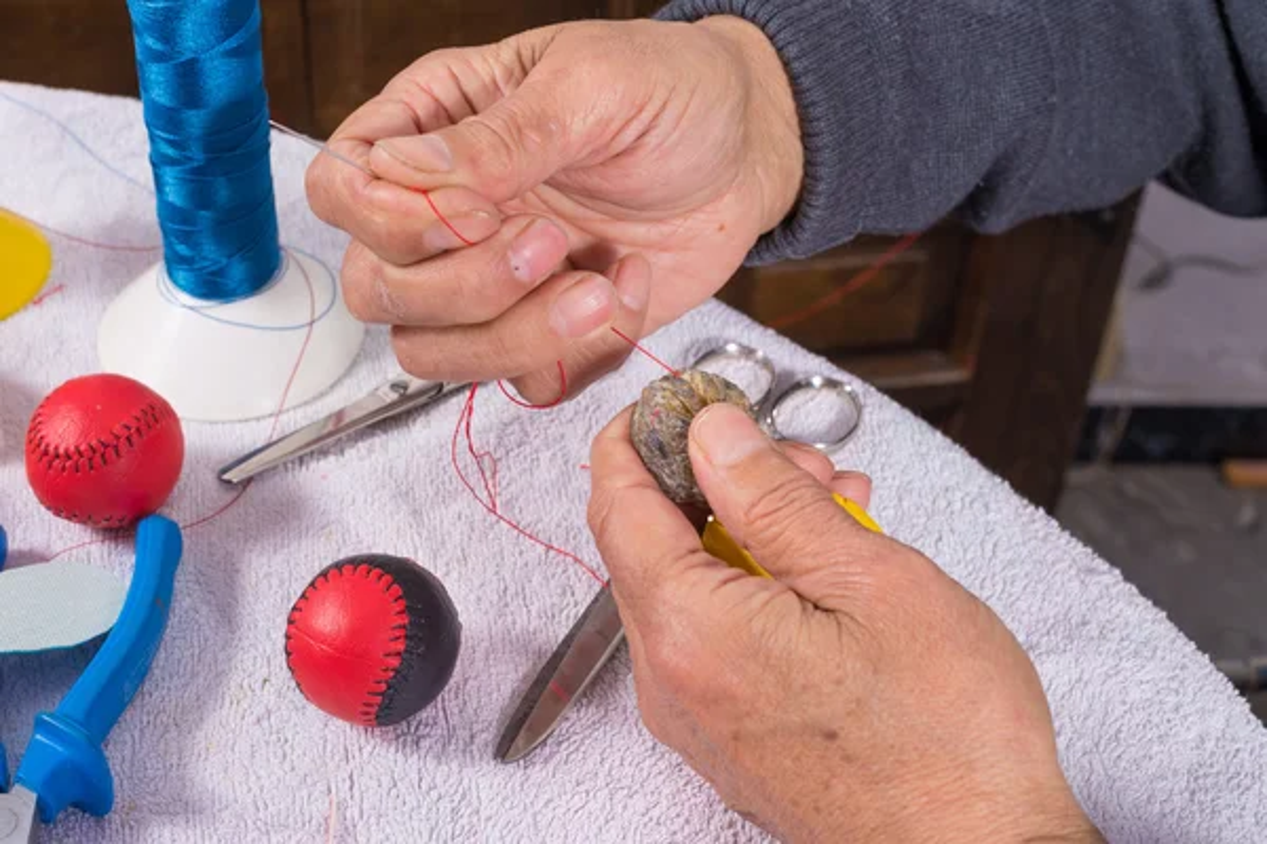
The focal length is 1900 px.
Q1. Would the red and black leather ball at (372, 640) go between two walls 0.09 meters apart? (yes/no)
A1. Yes

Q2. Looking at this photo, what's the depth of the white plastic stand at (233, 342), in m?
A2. 0.64

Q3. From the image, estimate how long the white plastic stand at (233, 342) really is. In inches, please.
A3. 4

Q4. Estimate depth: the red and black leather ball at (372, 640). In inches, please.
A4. 20

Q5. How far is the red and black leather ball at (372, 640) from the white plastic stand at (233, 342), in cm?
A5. 16

